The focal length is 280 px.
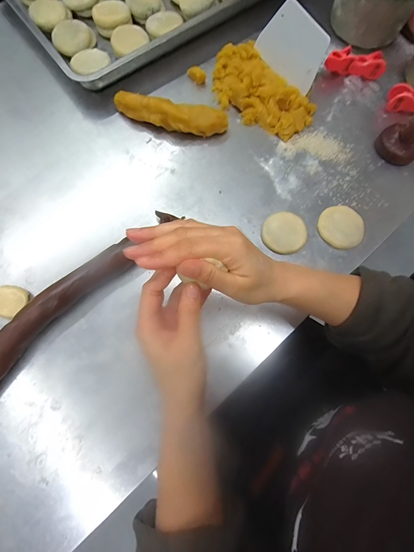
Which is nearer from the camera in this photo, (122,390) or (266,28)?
(122,390)

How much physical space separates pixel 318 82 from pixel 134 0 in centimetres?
36.4

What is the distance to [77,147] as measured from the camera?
0.46 metres

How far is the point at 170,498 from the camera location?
240mm

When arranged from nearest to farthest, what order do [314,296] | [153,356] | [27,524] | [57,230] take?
[153,356] → [314,296] → [27,524] → [57,230]

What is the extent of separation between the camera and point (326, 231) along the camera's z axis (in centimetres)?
42.9

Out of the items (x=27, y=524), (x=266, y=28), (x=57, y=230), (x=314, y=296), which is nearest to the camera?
(x=314, y=296)

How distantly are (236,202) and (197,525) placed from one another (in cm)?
39.0

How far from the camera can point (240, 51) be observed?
494 millimetres

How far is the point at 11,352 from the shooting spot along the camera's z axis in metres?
0.35

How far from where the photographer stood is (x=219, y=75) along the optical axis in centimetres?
49.2

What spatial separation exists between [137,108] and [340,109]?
13.71 inches

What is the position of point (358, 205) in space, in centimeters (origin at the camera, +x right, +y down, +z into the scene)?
(24.1, -11.3, 45.3)

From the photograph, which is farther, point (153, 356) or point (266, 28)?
point (266, 28)

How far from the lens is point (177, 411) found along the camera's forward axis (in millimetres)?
240

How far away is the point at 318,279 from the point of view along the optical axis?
296 millimetres

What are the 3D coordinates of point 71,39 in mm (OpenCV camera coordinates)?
(-236, -414, 495)

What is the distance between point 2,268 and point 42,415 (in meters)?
0.21

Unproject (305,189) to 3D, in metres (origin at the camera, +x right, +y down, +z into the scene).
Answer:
(0.156, -0.137, 0.452)

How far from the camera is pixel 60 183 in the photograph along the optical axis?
44.4 centimetres

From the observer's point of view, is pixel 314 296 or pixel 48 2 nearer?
pixel 314 296

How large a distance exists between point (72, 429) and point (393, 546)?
339mm

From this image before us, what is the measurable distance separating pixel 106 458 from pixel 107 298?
0.20 metres
